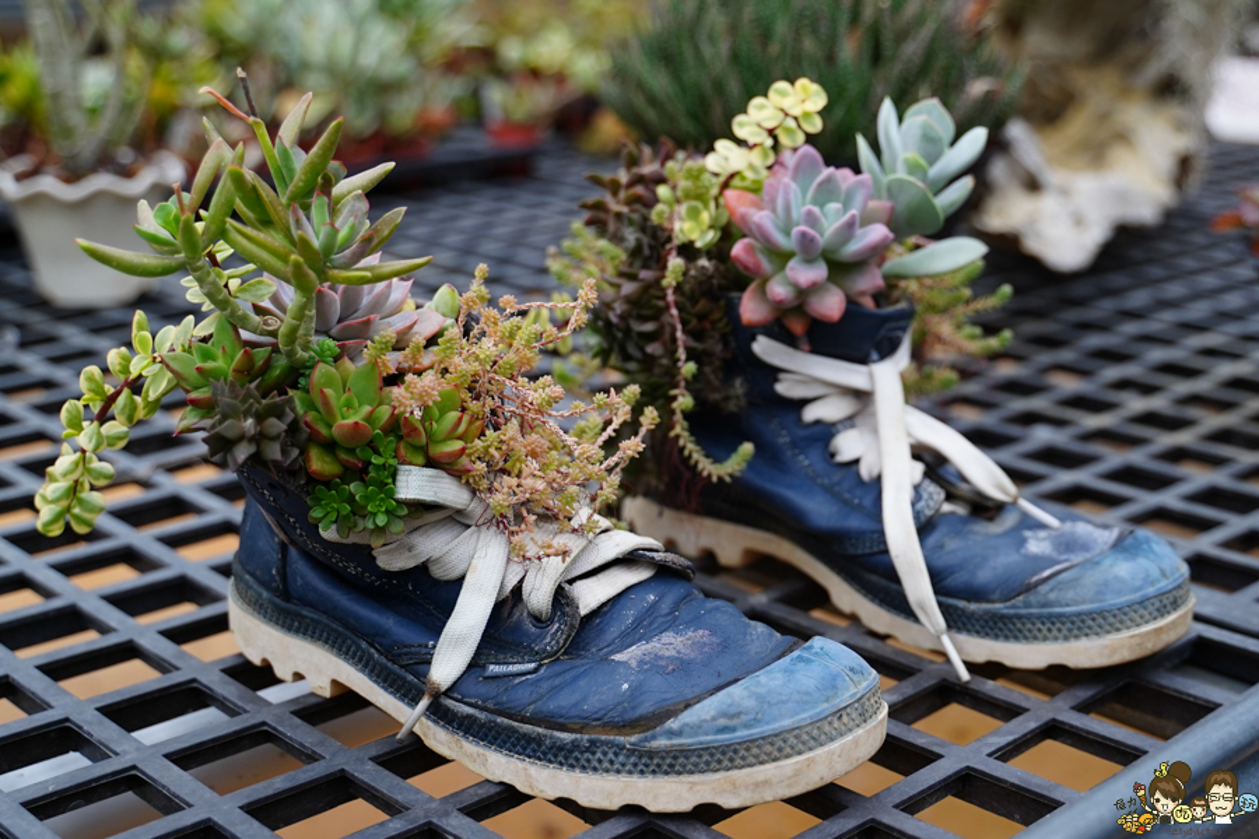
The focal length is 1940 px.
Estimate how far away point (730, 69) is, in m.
1.019
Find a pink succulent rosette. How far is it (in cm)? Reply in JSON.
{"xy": [358, 312], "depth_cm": 69.2}
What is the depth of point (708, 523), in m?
0.845
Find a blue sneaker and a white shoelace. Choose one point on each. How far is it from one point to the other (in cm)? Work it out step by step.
Blue sneaker: at (549, 656), depth ≈ 68.5 cm
White shoelace: at (891, 453), depth ≈ 77.6 cm
Difference across the image ≈ 15.0 cm
Depth difference = 77.6 − 68.5 = 9.1 cm
Straight-line distance = √(difference across the image² + depth difference²) = √(15.0² + 9.1²) = 17.5 cm
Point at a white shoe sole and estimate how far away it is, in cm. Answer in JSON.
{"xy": [542, 776], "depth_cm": 67.1}
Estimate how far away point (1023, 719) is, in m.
0.722
